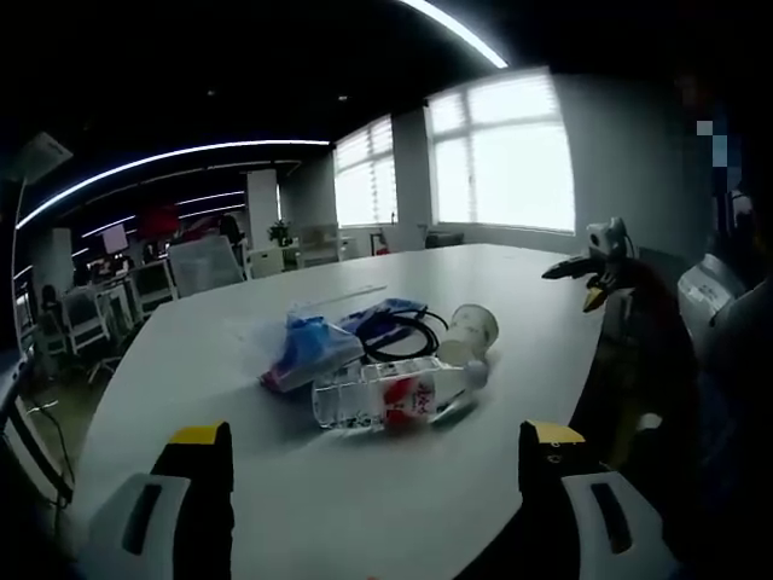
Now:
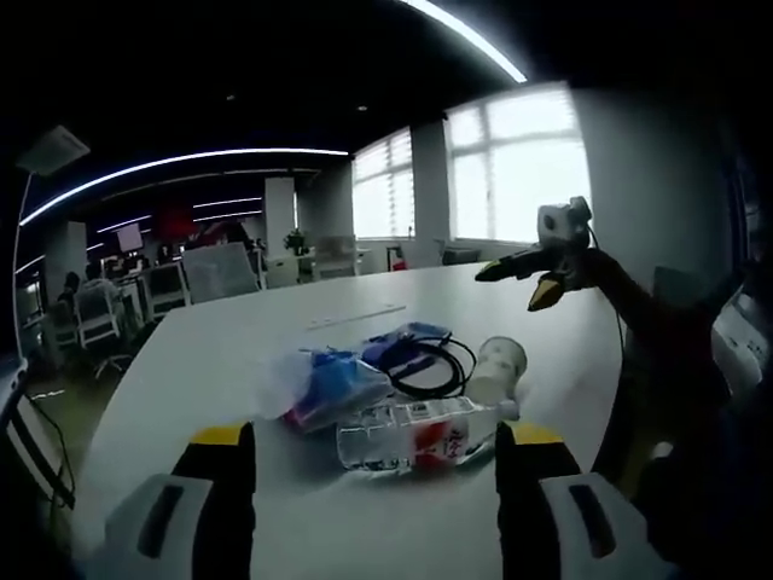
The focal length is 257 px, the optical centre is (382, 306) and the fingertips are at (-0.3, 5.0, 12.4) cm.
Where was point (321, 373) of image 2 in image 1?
[297, 335]
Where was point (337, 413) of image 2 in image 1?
[312, 373]
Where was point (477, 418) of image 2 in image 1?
[444, 376]
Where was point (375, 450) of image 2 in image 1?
[347, 407]
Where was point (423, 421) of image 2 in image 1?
[391, 377]
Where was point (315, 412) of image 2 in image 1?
[292, 372]
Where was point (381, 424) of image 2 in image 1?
[352, 382]
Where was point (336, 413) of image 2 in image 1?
[311, 373]
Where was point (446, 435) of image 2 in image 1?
[413, 390]
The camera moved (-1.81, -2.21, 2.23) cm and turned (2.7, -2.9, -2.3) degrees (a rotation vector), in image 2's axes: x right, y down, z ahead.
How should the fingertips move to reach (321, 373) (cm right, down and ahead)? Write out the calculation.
In image 1: (297, 335)
Lens distortion: too large to triangulate
Depth by eye: about 21.1 cm
Right of the camera: about -5.3 cm
Down from the camera: about 5.7 cm
From the fingertips = (right, down, depth) - fingertips = (-5.3, 5.7, 21.1) - (-0.3, 5.0, 12.4) = (-5.0, 0.7, 8.7) cm
Would closing now pinch that exact spot? no
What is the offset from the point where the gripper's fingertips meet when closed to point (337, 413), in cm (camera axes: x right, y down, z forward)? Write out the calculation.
In image 1: (312, 373)
Lens distortion: too large to triangulate
Depth by eye: about 20.4 cm
Right of the camera: about -3.9 cm
Down from the camera: about 9.1 cm
From the fingertips = (right, down, depth) - fingertips = (-3.9, 9.1, 20.4) - (-0.3, 5.0, 12.4) = (-3.6, 4.1, 8.0) cm
Would closing now pinch that exact spot? no
